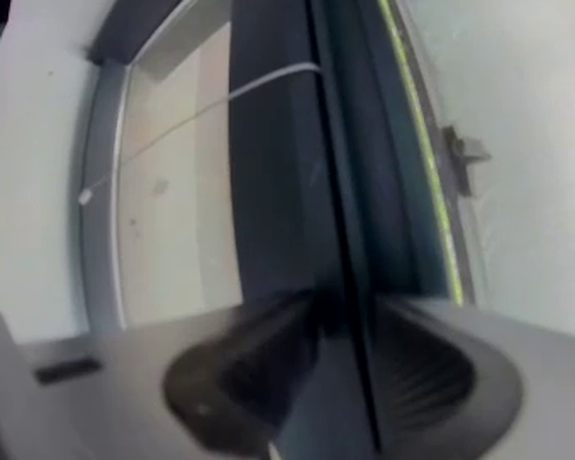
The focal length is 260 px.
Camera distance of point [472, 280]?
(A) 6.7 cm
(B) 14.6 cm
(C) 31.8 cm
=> (C)
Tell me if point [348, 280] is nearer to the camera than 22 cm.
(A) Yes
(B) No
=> (A)
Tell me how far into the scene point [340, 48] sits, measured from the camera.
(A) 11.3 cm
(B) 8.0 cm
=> (A)
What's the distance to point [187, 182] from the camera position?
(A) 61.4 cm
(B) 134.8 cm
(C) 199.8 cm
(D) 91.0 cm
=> (A)
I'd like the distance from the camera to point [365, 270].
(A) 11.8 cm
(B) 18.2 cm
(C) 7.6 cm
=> (A)
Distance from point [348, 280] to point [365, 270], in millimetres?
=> 10 mm
